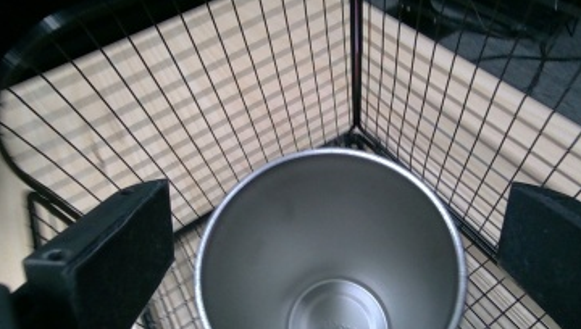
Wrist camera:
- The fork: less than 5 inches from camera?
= no fork in this image
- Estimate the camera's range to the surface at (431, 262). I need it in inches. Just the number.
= 5.0
